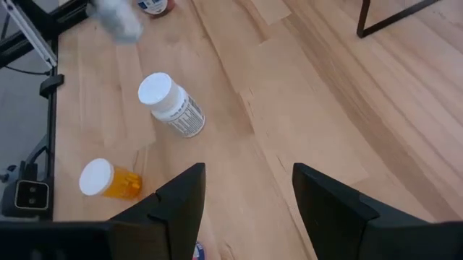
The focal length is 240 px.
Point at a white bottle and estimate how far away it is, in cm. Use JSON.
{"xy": [164, 97], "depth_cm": 26.0}
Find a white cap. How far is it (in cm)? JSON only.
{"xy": [97, 176], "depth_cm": 27.9}
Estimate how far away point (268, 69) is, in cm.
34.6
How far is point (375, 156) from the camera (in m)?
0.258
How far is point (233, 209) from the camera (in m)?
0.282
